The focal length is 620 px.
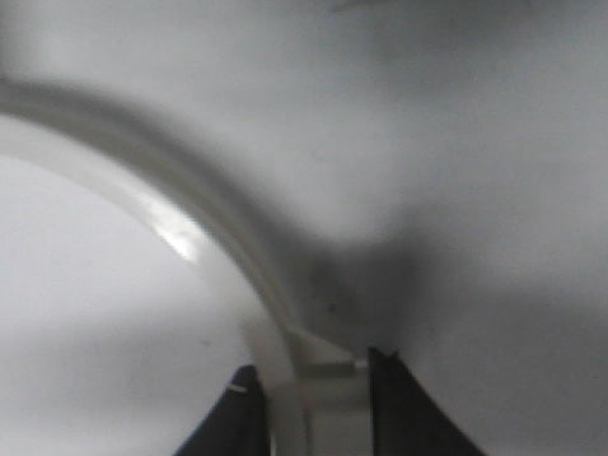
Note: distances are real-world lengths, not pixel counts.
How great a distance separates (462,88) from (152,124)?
0.057 m

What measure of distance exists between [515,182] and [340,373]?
0.049 m

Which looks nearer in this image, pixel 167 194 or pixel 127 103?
pixel 167 194

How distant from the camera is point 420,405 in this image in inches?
3.67

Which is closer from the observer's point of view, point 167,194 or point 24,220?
point 167,194

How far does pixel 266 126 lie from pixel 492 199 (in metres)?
0.045

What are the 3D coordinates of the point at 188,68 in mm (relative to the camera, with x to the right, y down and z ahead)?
(-21, -29, 115)

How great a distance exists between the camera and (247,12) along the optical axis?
11.2 cm

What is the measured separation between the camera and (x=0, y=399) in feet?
0.447

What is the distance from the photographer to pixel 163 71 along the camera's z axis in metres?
0.115

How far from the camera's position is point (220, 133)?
0.118 m

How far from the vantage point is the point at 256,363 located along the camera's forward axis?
0.335 ft

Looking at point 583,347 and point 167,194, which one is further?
point 583,347

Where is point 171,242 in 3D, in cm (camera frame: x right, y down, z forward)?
(-2.1, 0.2, 9.7)

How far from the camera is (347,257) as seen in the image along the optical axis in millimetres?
124

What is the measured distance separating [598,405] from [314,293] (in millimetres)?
64

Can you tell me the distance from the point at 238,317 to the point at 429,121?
50 mm

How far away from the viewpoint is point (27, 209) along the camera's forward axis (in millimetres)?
124

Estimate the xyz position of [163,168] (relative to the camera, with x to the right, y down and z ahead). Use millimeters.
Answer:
(-24, -10, 108)

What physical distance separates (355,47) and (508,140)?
0.033m

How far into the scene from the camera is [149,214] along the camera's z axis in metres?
0.096
